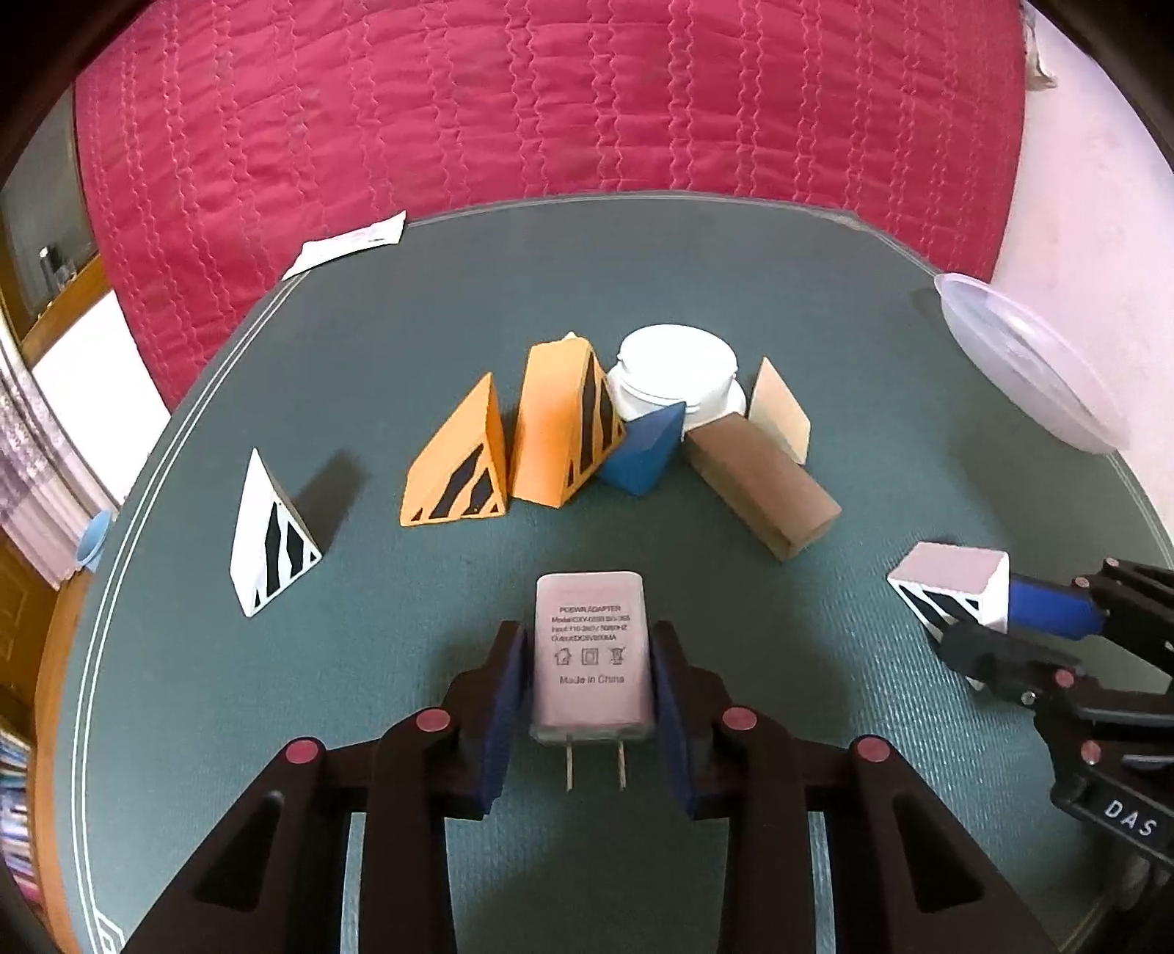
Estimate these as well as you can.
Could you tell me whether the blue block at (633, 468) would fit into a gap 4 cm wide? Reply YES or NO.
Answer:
YES.
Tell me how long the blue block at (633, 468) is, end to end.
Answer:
At full length, the blue block at (633, 468) measures close to 3 cm.
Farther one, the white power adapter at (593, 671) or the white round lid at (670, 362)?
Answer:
Of the white power adapter at (593, 671) and the white round lid at (670, 362), the one sitting further away is the white round lid.
